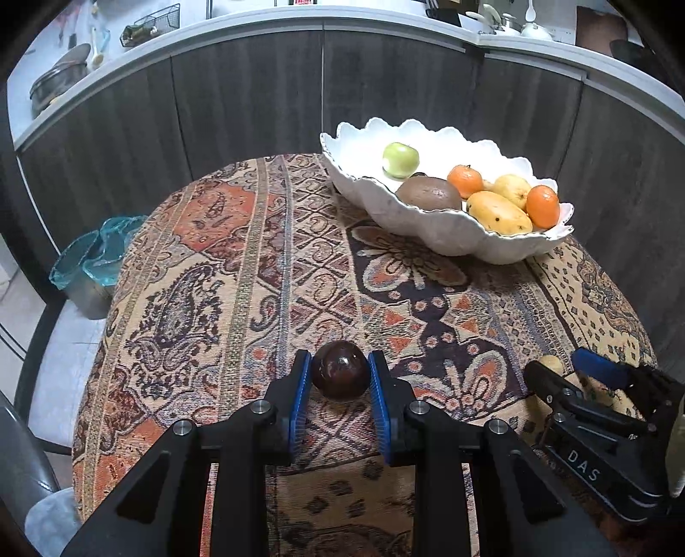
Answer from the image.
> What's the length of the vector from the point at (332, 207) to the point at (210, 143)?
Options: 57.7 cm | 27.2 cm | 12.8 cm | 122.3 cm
57.7 cm
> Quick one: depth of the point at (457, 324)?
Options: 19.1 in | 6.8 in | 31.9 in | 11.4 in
6.8 in
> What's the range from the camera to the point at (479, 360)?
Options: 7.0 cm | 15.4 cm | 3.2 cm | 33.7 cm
15.4 cm
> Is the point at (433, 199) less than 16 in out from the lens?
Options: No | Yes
Yes
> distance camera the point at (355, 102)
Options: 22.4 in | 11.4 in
22.4 in
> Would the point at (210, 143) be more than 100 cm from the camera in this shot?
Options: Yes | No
No
